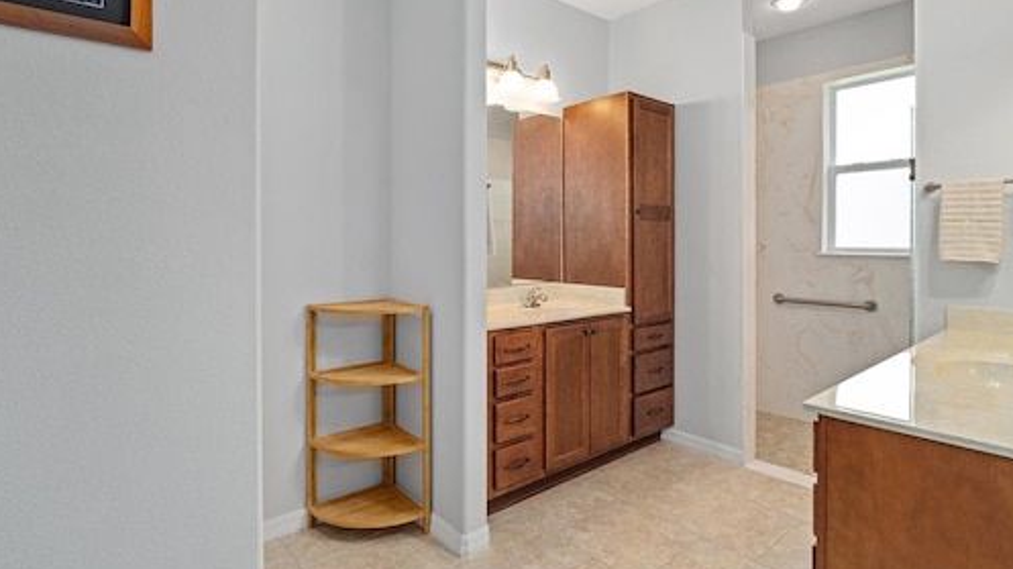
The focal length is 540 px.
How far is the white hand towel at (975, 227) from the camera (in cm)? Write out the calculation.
Edge pixels: (971, 180), (971, 263)
Physical size ≈ 33.2 cm
Size in pixels = 263 − 180 = 83 px
Distance = focal length × physical size / size in pixels = 540 × 33.2 / 83 = 216.0 cm
